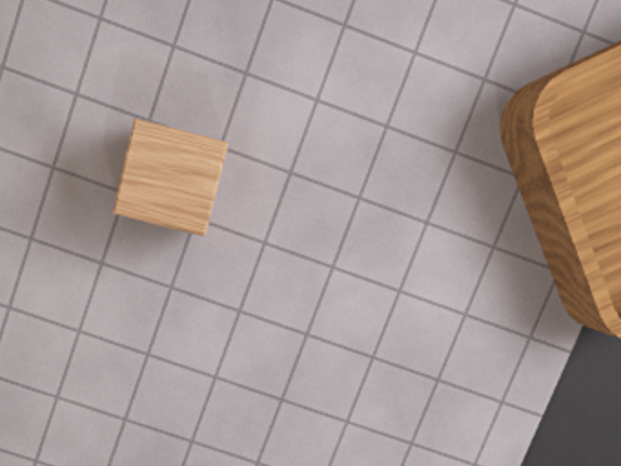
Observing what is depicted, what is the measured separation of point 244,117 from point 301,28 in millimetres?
45

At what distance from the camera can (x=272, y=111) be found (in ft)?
0.987

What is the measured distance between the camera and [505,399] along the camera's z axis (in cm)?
32.8

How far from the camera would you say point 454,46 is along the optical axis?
12.34 inches

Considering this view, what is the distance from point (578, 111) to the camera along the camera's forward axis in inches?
12.68

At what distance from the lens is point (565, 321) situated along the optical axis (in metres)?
0.331

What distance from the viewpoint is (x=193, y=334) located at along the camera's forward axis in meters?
0.300

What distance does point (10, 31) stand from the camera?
10.97 inches

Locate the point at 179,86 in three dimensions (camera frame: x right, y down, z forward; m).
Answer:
(-0.059, -0.065, 0.293)

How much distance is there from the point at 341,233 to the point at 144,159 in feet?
0.329

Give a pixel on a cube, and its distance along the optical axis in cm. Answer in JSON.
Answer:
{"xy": [170, 177], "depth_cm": 25.7}

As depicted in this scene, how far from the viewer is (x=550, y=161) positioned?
0.293 meters

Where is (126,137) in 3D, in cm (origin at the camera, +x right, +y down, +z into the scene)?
(-8.2, -4.3, 29.0)
